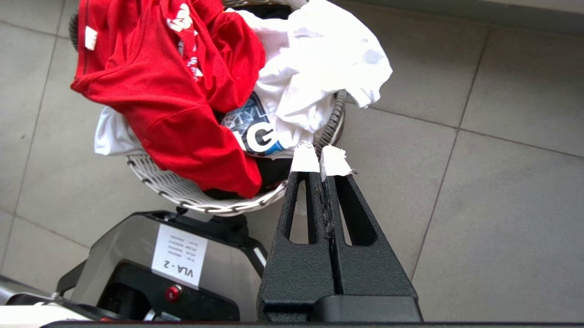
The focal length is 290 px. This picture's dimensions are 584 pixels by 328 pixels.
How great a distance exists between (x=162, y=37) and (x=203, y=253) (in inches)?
13.82

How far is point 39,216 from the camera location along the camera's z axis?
97.2cm

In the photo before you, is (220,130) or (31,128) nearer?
(220,130)

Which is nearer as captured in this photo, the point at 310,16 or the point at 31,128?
the point at 310,16

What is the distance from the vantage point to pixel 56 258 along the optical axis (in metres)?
0.963

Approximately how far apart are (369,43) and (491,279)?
0.600m

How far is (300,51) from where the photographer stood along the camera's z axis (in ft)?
1.217

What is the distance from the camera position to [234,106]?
1.229 feet

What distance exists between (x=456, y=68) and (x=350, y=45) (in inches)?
17.15

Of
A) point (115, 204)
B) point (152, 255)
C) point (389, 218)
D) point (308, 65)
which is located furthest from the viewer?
point (115, 204)

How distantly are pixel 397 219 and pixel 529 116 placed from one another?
1.167 ft

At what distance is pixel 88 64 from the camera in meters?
0.425

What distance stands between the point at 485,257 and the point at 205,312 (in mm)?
596

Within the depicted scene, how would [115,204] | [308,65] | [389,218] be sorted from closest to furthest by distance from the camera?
[308,65] → [389,218] → [115,204]

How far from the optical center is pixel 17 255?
3.317ft

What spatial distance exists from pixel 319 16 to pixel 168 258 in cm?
47.3

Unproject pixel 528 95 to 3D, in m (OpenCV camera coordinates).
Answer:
(0.503, -0.149, 0.620)

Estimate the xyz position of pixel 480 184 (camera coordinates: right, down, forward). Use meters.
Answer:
(0.417, 0.044, 0.646)

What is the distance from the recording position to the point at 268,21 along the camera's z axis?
39.0cm

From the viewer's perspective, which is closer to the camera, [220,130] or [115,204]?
[220,130]

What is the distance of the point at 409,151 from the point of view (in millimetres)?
686

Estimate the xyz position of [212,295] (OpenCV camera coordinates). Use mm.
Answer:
(-139, 229, 514)

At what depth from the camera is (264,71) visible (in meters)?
0.387
